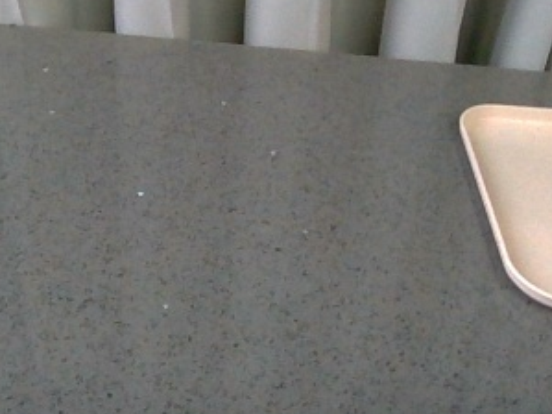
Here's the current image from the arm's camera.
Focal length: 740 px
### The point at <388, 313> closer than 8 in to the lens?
no

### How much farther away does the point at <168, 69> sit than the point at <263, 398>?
10.6 in

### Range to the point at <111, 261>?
17.5 in

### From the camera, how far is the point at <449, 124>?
23.8 in

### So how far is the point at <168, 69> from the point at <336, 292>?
11.8 in

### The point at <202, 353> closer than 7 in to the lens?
no

